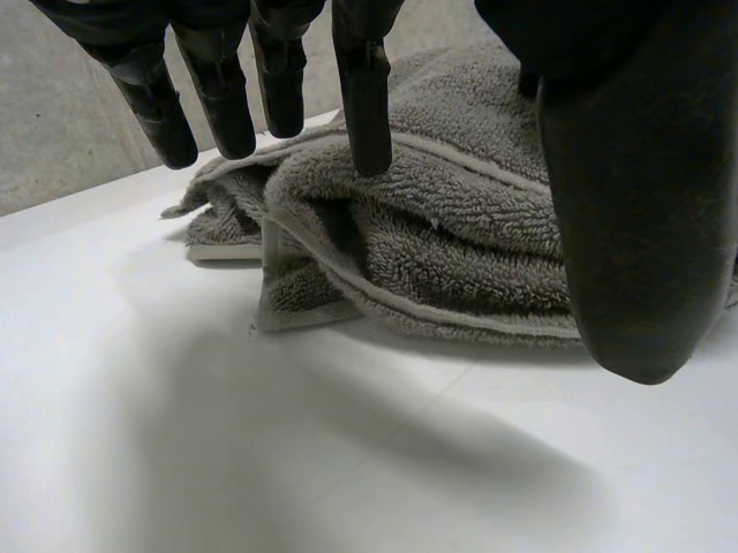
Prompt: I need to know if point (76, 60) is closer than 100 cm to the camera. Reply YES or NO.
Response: YES.

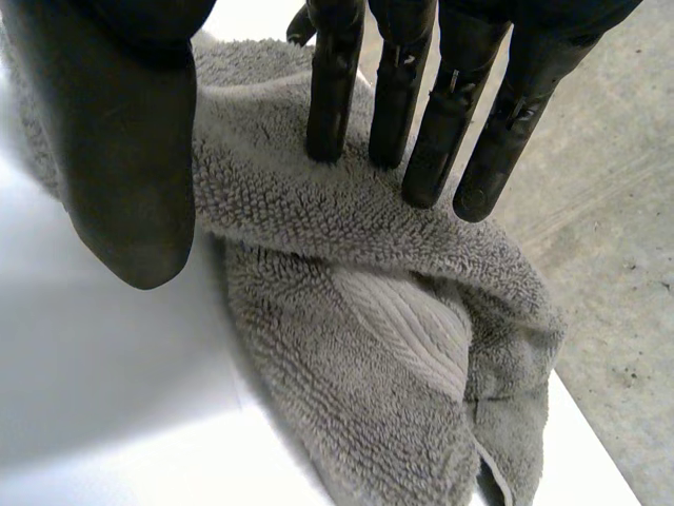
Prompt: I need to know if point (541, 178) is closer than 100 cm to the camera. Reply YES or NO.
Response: YES.

